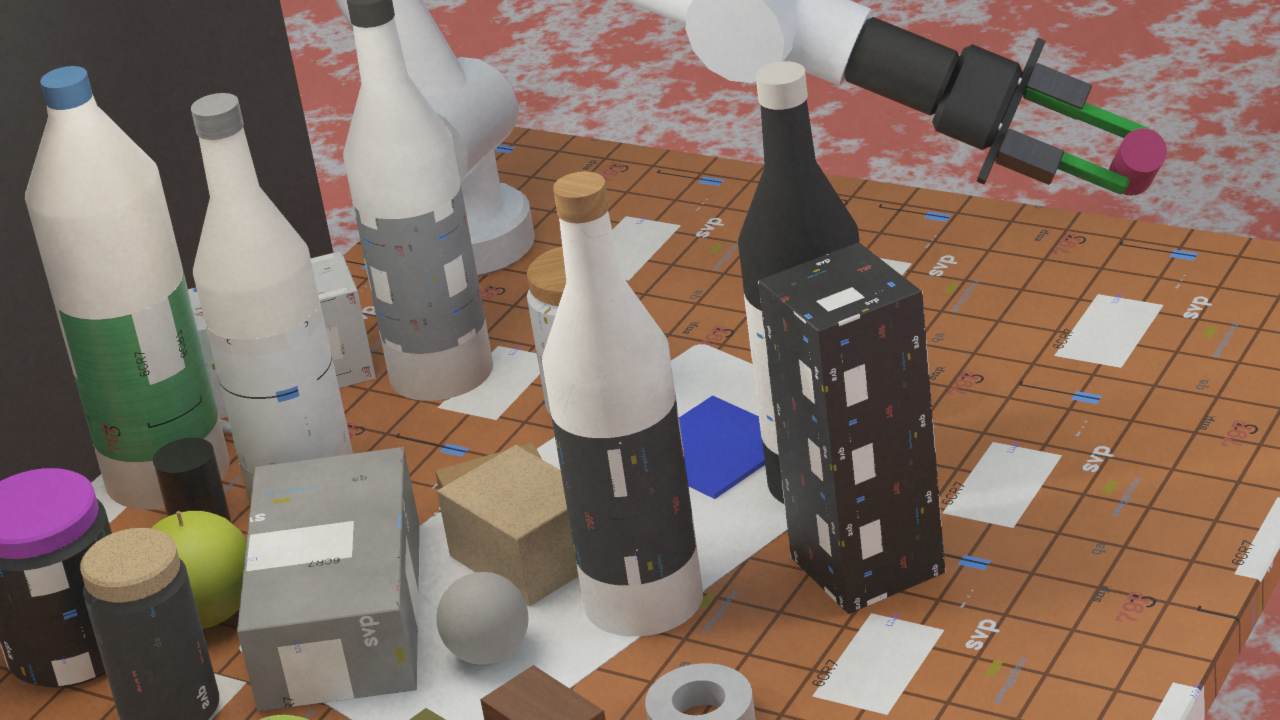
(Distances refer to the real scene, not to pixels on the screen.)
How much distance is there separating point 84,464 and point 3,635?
53.3cm

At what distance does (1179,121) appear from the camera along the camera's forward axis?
352.8 centimetres

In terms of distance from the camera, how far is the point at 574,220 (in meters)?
1.61

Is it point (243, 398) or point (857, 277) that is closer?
point (857, 277)

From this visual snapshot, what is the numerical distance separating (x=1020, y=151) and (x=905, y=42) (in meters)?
0.10

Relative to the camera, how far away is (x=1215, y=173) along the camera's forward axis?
3409 mm

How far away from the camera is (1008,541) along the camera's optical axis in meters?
1.78

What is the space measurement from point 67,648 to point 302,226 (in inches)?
31.66

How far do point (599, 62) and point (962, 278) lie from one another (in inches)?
73.85

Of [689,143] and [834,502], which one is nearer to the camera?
[834,502]

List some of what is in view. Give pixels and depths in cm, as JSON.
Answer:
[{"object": "jar", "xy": [48, 576], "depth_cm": 172.1}]

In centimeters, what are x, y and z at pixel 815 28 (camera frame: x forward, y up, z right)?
(185.5, 21.9, 11.6)

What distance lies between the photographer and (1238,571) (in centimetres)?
172.4

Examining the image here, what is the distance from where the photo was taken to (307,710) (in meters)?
1.72

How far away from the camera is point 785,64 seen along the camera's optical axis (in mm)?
1707

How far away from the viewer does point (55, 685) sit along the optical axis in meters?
1.76

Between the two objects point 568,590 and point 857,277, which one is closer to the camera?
point 857,277

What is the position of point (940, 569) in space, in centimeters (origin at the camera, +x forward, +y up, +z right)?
(175.5, -13.1, 18.8)
